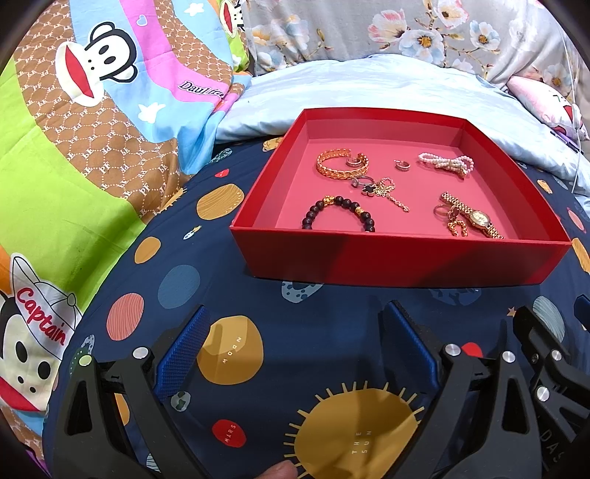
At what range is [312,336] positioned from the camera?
0.122 metres

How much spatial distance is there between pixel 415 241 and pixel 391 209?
0.094m

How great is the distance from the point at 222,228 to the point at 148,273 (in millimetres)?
85

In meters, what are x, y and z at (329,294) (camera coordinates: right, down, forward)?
(0.021, 0.034, 0.139)

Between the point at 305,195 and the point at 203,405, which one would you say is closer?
the point at 203,405

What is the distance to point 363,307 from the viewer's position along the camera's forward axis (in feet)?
0.422

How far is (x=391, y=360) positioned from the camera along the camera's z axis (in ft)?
0.339

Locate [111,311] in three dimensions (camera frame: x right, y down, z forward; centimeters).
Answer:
(-17.0, 6.7, 15.0)

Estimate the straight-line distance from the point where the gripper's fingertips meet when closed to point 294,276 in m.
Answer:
0.018

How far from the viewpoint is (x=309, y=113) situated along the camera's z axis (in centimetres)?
27.7

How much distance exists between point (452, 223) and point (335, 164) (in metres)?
0.144

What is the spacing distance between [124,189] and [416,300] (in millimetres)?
322

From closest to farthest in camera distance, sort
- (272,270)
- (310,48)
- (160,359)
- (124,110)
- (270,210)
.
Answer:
(160,359) → (272,270) → (270,210) → (124,110) → (310,48)

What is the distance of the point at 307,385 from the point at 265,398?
0.080 ft

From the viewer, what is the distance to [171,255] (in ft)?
0.620

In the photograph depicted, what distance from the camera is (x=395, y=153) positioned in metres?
0.249

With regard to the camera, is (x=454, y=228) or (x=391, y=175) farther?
(x=391, y=175)

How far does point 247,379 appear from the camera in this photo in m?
0.108

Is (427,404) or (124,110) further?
(124,110)

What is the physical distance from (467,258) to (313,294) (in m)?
0.096

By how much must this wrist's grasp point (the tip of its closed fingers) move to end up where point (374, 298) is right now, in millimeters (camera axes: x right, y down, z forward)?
(49, 2, 0)

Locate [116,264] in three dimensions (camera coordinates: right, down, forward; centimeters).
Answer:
(-20.0, 2.8, 19.5)

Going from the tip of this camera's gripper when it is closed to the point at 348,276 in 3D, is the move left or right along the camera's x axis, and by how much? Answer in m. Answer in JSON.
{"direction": "right", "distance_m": 0.032}

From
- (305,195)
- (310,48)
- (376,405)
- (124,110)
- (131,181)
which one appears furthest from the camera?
(310,48)

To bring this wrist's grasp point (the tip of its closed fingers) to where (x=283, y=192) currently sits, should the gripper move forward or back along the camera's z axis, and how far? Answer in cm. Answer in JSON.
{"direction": "forward", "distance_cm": 7.6}

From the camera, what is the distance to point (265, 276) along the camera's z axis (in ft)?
0.497

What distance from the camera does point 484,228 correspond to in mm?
143
